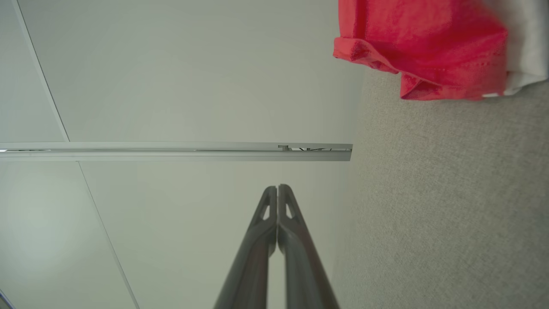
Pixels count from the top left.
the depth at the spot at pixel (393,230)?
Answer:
around 23.9 centimetres
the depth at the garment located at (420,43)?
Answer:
around 13.0 centimetres
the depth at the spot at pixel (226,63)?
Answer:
around 64.6 centimetres
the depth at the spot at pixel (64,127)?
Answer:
around 75.4 centimetres
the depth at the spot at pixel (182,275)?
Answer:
around 102.0 centimetres
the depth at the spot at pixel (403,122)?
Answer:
around 22.7 centimetres
